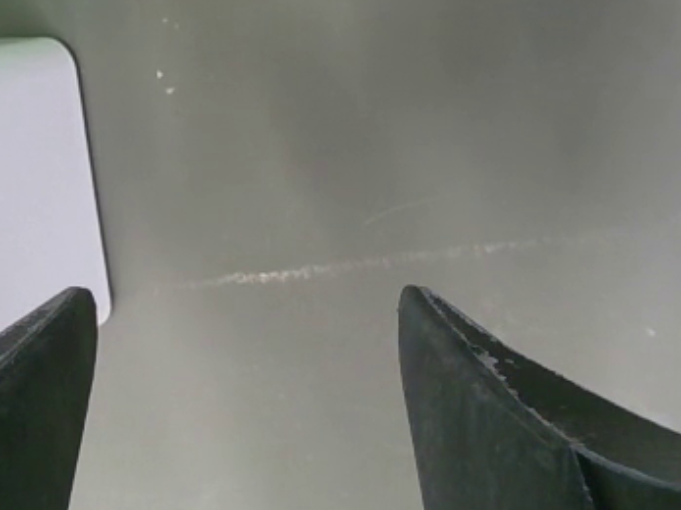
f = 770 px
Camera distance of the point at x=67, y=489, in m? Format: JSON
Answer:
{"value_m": 0.125}
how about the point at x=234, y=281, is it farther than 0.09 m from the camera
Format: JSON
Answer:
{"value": true}
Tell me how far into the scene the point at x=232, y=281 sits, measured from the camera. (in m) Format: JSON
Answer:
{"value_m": 0.220}
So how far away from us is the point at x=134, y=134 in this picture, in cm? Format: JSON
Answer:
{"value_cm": 21.3}
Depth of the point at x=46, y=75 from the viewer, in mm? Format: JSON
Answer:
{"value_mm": 200}
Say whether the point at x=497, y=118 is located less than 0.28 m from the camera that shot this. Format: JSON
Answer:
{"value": true}
